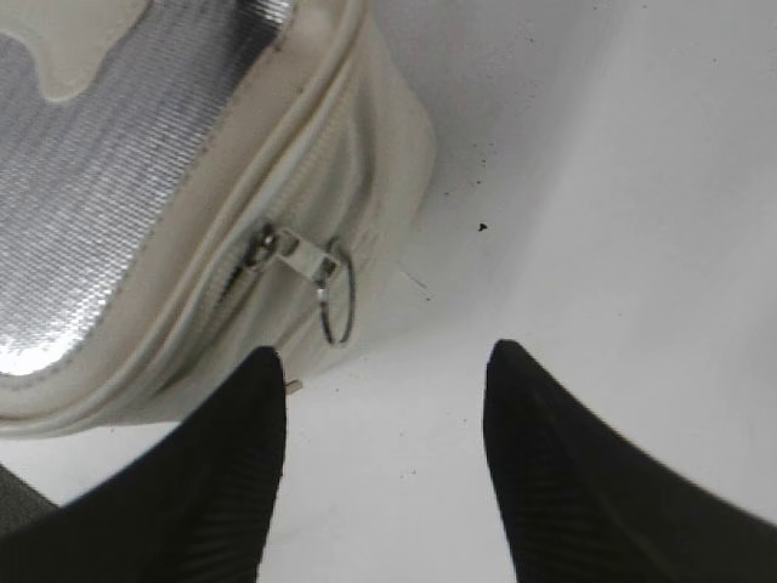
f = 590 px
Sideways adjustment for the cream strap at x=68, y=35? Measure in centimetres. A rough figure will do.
Probably 7 cm left.

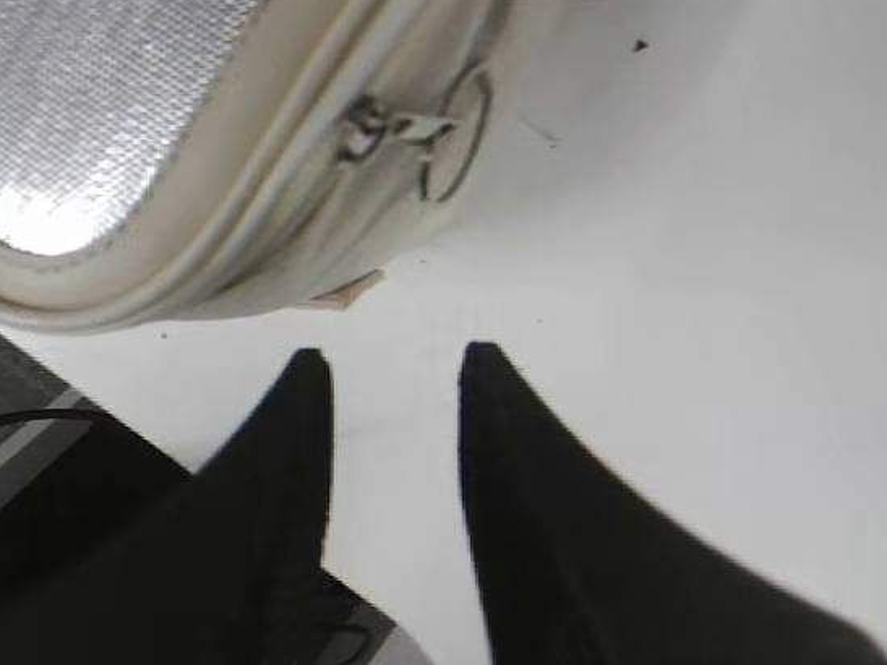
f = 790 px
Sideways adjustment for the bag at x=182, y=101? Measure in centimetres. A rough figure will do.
Probably 3 cm left.

